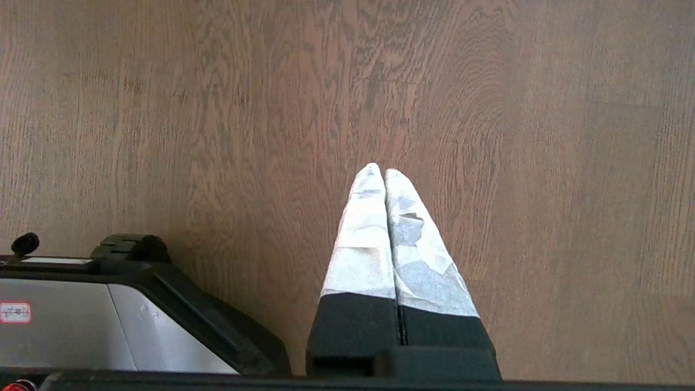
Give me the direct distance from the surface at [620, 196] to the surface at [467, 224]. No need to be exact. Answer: 27 cm
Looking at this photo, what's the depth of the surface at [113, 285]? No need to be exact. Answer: 34 cm
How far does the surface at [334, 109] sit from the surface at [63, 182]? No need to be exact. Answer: 47 cm
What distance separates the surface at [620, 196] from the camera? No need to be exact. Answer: 59 cm
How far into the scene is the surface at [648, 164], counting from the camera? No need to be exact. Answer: 59 cm
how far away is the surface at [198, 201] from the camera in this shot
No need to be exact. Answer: 58 cm
